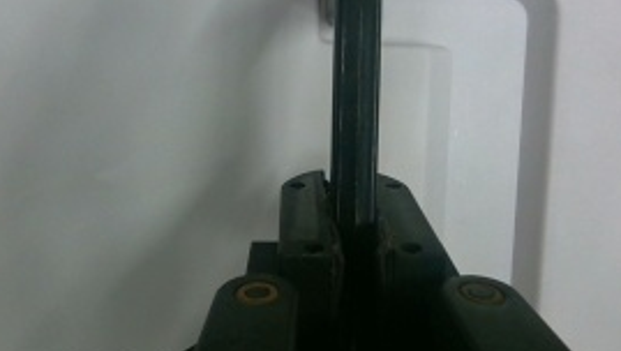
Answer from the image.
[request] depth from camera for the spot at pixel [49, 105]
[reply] about 12.5 centimeters
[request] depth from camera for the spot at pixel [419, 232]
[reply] about 8.5 centimeters
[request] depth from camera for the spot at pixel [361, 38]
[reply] about 8.5 centimeters
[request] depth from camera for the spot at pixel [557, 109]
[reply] about 14.0 centimeters
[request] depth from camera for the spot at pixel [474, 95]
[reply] about 13.9 centimeters
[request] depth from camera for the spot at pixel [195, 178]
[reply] about 12.8 centimeters
